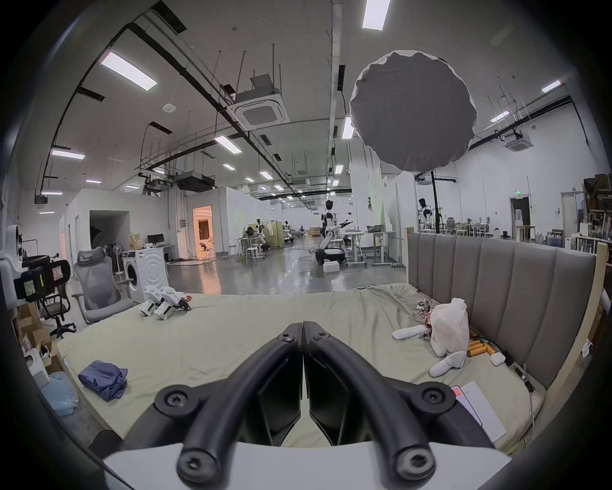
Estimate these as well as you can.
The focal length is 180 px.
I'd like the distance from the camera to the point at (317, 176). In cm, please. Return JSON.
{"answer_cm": 846.3}
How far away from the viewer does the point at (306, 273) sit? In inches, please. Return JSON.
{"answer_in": 151.0}
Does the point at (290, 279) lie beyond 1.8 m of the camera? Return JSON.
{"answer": true}
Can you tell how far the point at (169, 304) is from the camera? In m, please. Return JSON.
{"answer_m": 0.872}
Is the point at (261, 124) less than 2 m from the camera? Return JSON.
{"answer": false}
